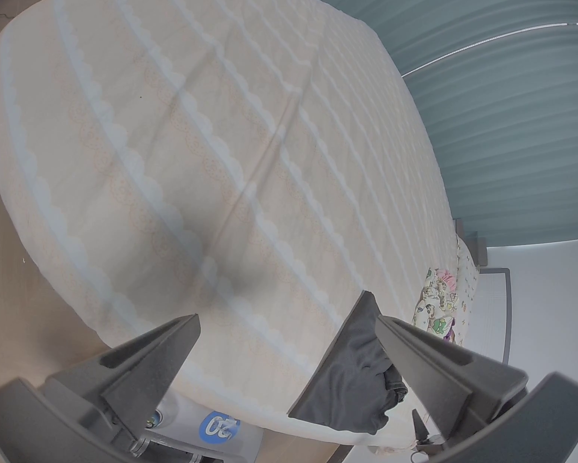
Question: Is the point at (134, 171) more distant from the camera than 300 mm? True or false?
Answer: false

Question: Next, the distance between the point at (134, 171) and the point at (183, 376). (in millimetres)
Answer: 180 mm

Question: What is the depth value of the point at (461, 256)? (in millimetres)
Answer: 1117 mm

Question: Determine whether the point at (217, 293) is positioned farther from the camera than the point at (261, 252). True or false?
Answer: false

